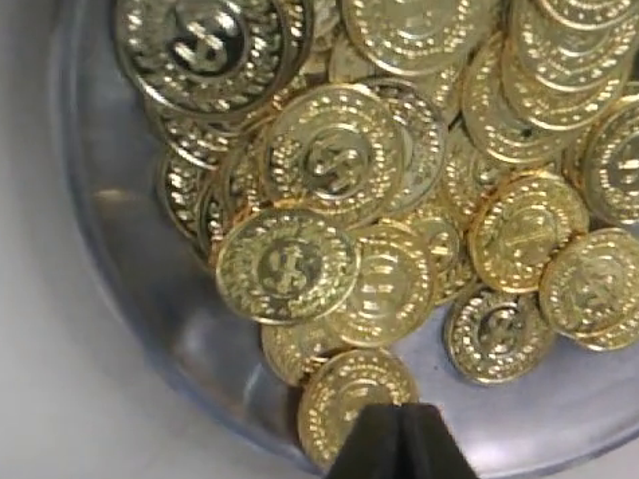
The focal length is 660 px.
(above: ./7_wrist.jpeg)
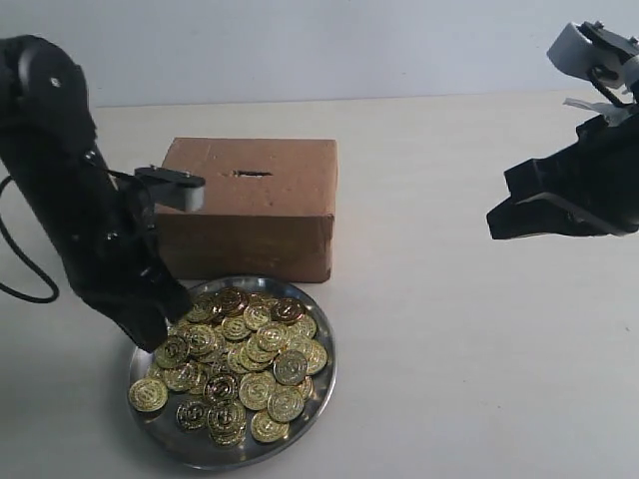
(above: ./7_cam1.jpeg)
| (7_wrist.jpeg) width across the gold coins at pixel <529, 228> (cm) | 3.4 |
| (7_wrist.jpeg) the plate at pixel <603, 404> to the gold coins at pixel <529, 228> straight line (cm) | 6.5 |
